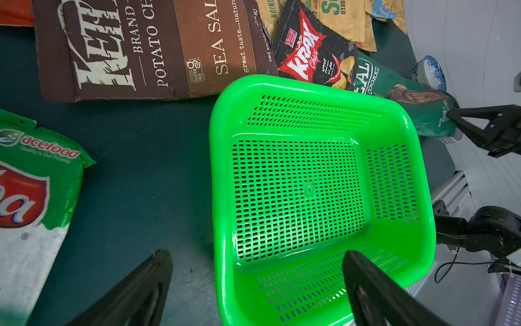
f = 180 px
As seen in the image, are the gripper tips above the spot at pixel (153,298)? Yes.
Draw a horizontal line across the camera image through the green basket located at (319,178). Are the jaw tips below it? Yes.
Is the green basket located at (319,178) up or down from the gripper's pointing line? Down.
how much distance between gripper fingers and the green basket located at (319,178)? 26.2 cm.
